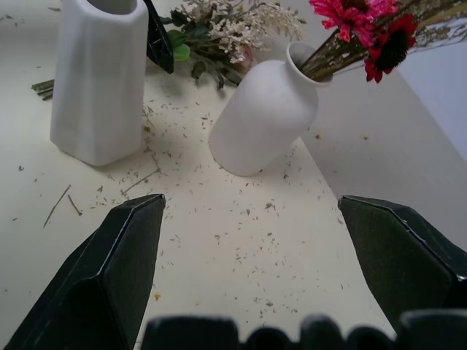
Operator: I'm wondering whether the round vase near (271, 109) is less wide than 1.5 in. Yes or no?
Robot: No
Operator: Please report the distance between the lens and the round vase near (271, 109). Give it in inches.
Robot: 9.6 in
